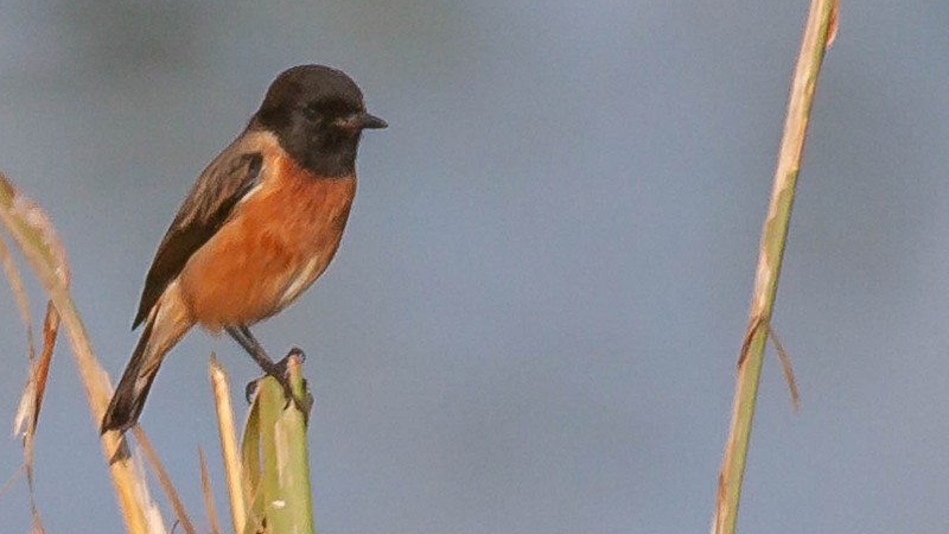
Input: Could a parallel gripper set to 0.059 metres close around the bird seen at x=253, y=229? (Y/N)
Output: Y
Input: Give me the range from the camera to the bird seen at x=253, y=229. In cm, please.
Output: 64.0 centimetres
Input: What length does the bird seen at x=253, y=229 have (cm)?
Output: 11.8 centimetres
